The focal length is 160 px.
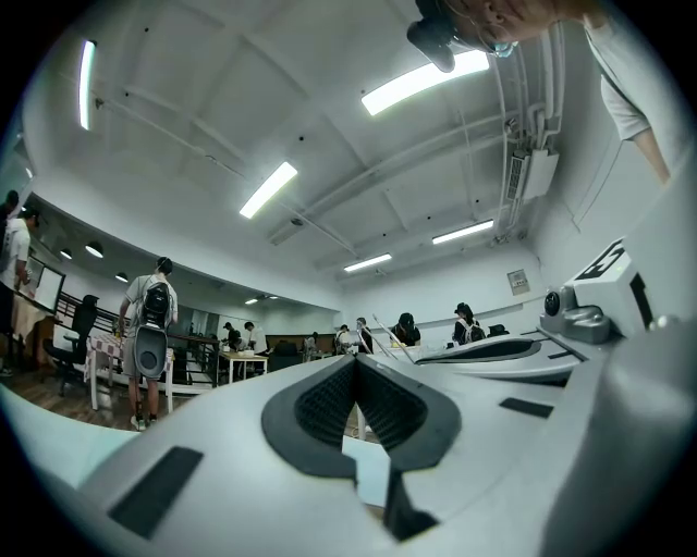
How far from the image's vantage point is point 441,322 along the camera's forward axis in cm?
360.8

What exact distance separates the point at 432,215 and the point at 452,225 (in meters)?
0.451

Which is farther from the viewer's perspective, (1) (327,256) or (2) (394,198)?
(1) (327,256)

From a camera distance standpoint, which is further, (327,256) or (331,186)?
(327,256)

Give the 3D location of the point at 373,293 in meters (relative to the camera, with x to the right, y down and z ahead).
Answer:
(0.645, 0.533, 4.816)

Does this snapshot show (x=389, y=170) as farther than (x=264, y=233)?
No

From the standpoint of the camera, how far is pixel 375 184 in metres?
2.339

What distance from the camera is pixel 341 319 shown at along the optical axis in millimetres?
5137

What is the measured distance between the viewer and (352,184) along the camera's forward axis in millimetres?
2381

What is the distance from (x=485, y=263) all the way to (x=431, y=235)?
1.597 metres

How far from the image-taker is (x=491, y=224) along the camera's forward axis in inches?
91.29

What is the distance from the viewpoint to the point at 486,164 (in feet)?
6.304

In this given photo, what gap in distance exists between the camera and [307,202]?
114.70 inches

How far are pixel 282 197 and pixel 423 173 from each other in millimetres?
2488

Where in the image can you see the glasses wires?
[393,338]

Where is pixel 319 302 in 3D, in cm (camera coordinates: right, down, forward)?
(-91.4, 80.2, 464.2)

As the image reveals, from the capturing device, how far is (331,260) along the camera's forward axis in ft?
14.970

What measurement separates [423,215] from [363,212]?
1245 mm
